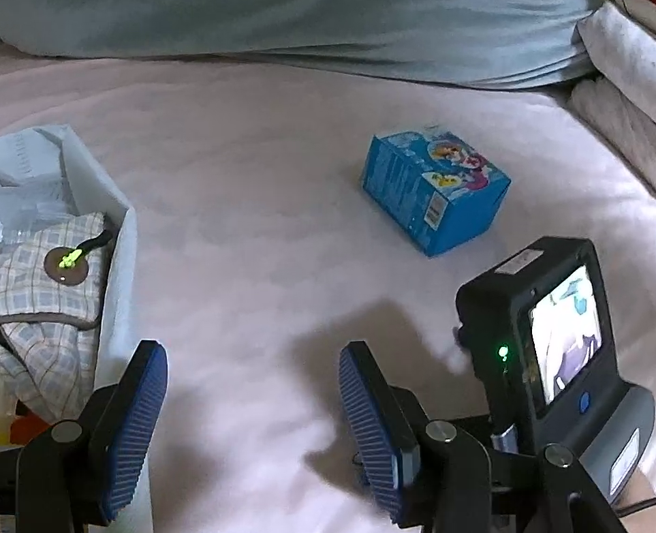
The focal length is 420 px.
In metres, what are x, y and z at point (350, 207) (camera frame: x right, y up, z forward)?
(0.020, 0.051, 0.366)

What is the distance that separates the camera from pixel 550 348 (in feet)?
0.488

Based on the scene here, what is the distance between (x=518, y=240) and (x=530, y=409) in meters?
0.273

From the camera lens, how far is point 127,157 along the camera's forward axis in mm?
358

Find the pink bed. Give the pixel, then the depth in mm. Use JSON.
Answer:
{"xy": [259, 192], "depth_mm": 357}

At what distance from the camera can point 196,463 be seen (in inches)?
8.13

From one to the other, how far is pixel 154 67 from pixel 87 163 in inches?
14.48

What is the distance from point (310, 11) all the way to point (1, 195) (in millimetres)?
451

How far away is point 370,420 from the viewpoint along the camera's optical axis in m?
0.092

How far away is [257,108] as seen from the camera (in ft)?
1.484

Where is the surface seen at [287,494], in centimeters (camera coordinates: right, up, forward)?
(-1.7, -12.5, 20.6)

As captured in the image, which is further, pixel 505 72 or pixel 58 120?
pixel 505 72

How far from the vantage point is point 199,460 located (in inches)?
8.19

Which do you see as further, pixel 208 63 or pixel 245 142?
pixel 208 63

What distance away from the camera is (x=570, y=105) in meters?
0.676

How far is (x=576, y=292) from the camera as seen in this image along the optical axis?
16.2cm

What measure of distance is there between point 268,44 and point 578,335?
521 millimetres

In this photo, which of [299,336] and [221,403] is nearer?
[221,403]
